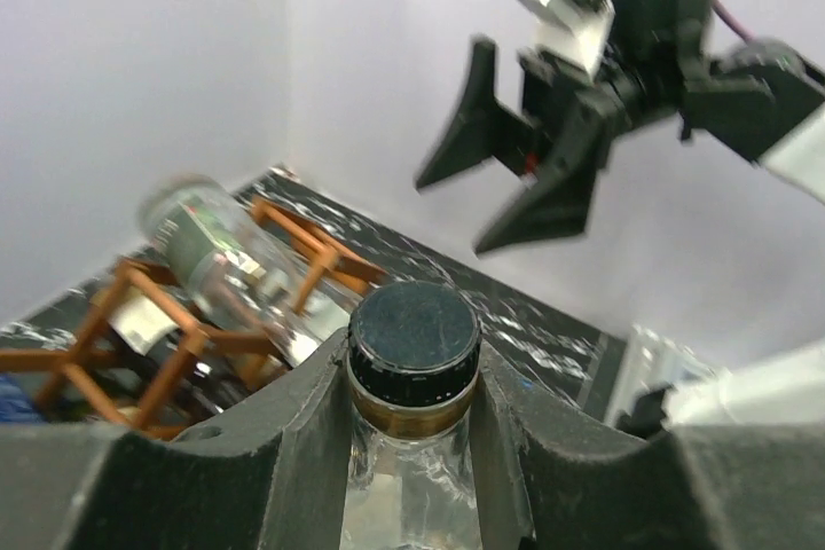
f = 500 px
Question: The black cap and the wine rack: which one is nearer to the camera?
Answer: black cap

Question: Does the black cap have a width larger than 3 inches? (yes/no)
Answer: no

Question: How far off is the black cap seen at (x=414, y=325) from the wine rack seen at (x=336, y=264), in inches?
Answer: 16.1

